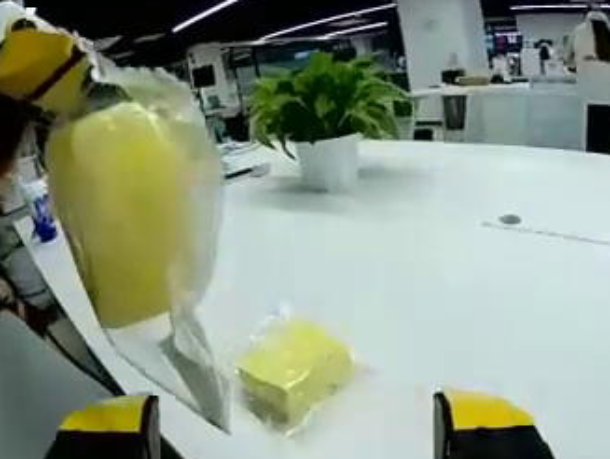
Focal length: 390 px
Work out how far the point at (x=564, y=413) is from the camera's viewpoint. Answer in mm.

253 millimeters

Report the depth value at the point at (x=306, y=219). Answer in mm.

771 millimeters

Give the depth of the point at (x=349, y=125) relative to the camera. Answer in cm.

83.6 centimeters

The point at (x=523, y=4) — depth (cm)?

460.8 centimeters

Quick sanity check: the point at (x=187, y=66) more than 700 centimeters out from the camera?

no

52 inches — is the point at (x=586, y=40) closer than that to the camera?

no

